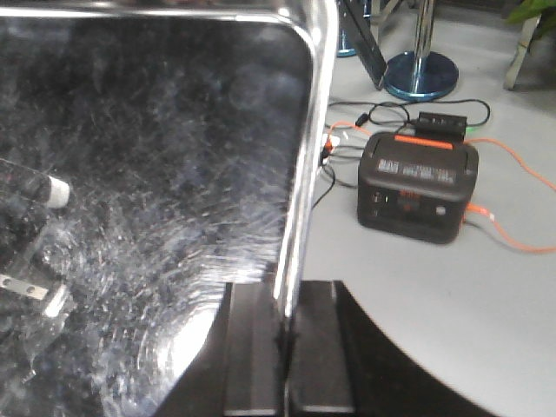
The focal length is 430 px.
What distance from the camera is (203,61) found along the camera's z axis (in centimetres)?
21.4

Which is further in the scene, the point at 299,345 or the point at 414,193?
the point at 414,193

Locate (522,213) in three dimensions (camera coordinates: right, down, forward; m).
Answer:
(0.661, 0.052, 1.166)

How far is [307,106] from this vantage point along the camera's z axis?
0.171 m

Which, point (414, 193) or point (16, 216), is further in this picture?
point (414, 193)

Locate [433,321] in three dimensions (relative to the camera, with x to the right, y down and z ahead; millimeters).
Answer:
(386, 314, 1060)

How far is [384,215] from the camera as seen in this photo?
1.183 metres

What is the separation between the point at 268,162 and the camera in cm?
18.9

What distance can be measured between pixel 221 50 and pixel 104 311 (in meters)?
0.132

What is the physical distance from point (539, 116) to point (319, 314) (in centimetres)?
150.2

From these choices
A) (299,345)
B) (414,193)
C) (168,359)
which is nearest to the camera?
(299,345)

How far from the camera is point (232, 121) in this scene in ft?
0.663

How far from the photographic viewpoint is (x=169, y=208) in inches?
7.72

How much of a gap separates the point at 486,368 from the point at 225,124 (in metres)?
1.192

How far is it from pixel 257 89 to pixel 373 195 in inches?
39.13

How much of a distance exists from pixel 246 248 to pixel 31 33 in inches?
6.99

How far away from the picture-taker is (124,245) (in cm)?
19.5

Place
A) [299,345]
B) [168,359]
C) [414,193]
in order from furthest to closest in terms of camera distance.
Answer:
[414,193]
[168,359]
[299,345]

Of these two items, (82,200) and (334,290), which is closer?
(334,290)

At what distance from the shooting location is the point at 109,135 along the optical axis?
0.221 m

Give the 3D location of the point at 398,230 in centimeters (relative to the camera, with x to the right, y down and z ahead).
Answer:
(32.8, 9.9, 115.9)

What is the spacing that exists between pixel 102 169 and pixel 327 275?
3.361 ft

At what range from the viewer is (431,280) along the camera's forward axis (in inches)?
43.76
